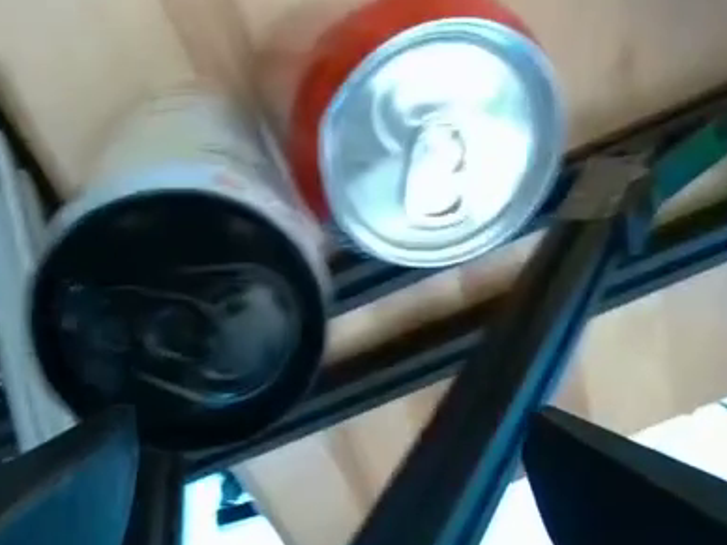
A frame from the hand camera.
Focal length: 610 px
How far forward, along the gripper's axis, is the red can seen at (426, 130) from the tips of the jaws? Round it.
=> Looks like 4 centimeters.
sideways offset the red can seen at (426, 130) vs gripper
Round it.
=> 2 centimeters right, roughly.
